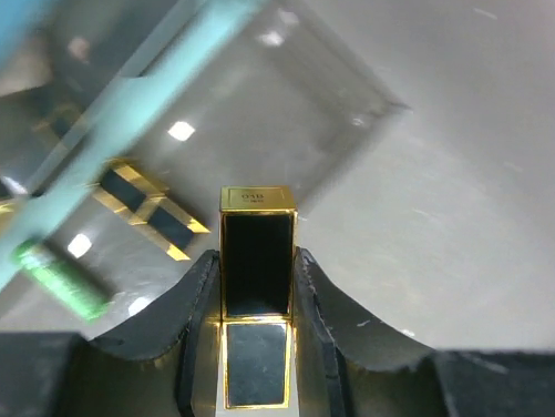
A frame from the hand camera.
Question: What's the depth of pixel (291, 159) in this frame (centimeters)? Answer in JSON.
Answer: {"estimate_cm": 27.8}

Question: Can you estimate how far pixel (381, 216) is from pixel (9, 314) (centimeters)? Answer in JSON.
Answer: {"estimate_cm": 26.6}

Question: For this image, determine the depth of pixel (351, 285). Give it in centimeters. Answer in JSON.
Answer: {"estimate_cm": 28.8}

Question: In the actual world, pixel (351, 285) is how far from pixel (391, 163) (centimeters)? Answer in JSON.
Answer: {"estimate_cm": 8.3}

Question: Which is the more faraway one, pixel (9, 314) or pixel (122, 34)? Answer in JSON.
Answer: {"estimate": "pixel (9, 314)"}

